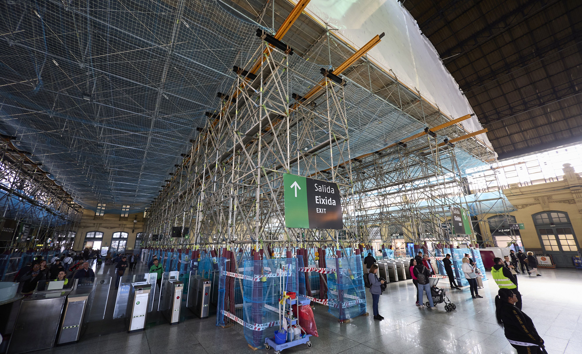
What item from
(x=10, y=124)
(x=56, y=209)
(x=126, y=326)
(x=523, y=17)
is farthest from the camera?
(x=56, y=209)

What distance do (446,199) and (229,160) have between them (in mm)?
18587

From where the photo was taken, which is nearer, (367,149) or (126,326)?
(126,326)

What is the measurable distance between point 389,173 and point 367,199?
586 cm

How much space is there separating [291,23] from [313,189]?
4.97 metres

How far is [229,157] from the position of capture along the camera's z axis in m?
11.7

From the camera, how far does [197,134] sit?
45.2 ft

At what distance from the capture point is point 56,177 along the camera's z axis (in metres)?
19.7

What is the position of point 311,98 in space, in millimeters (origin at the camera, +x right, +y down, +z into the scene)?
(911, -3499, 10219)

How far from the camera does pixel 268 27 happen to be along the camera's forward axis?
24.6 feet

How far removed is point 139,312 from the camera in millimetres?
5617

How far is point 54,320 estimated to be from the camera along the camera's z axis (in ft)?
15.8

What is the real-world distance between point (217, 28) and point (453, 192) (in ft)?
68.4

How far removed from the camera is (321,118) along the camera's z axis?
1133cm

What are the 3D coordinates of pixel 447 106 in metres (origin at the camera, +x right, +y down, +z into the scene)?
(8.93, -4.00, 13.06)

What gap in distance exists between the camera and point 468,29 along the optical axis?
15.7 m

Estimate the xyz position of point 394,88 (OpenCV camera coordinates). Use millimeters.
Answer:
(4834, -4127, 10703)

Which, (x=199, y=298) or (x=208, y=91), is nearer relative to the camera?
(x=199, y=298)

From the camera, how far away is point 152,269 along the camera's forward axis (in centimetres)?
804

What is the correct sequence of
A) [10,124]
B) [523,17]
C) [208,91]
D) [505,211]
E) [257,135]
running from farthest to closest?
[505,211], [523,17], [10,124], [208,91], [257,135]

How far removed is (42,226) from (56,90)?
2221 centimetres

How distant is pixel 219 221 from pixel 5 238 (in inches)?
720

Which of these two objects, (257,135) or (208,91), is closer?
(257,135)
